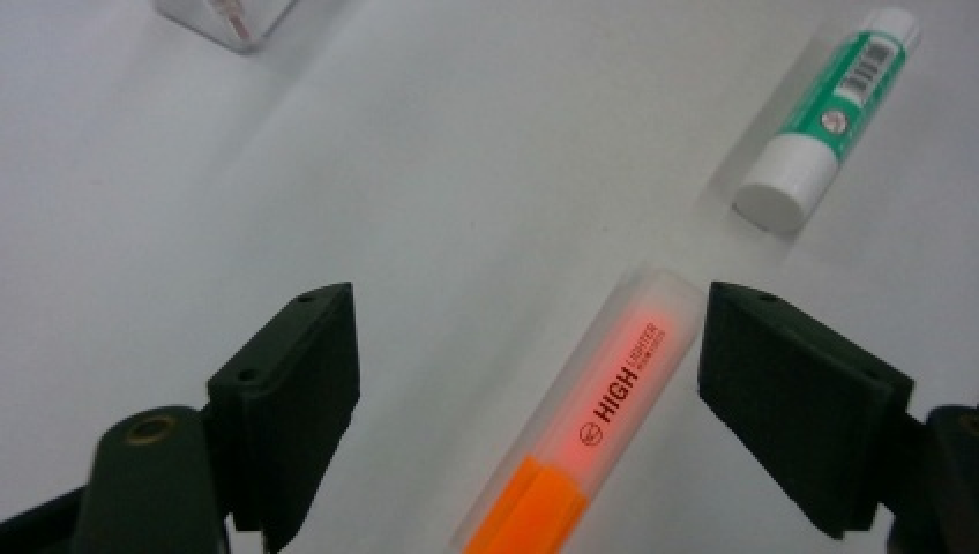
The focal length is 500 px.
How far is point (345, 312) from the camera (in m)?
0.091
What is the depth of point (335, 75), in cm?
21.6
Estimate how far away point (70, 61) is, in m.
0.220
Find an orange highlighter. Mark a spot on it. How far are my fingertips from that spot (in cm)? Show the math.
Where the fingertips would meet: pixel (534, 306), depth ≈ 11.2 cm
Orange highlighter: pixel (559, 462), depth ≈ 15.9 cm
Ahead = object depth - fingertip depth = 15.9 - 11.2 = 4.7 cm
Right of the fingertips ≈ 1.3 cm
Down from the fingertips ≈ 5.3 cm
Total distance = sqrt(ahead^2 + right^2 + down^2) = sqrt(4.7^2 + 1.3^2 + 5.3^2) = 7.2 cm
